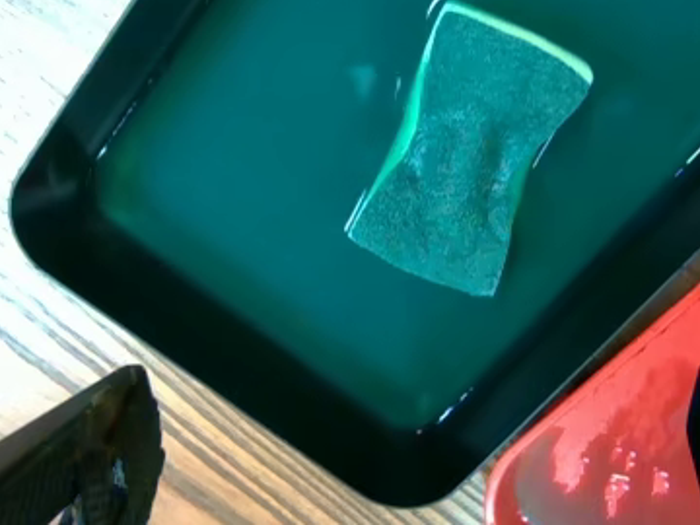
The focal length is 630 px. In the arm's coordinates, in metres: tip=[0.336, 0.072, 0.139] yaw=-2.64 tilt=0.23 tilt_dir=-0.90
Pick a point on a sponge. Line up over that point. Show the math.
Sponge: at (469, 150)
Spot straight below the gripper: (436, 190)
Offset right in the picture: about 0.011 m
Offset up in the picture: about 0.014 m
Picture right, in the arm's axes = (cos(yaw), sin(yaw)) = (cos(-2.64), sin(-2.64)) = (-0.877, -0.481)
Picture up, in the arm's axes = (-sin(yaw), cos(yaw)) = (0.481, -0.877)
Move = offset right * picture right + offset up * picture up = 0.011 * (-0.877, -0.481) + 0.014 * (0.481, -0.877) = (-0.003, -0.018) m
Target = tip + move = (0.336, 0.072) + (-0.003, -0.018) = (0.333, 0.054) m
Distance to move = sqrt((-0.003)^2 + (-0.018)^2) = 0.018 m
Lined up already (within 0.02 m)? 0.018 < 0.02, so yes
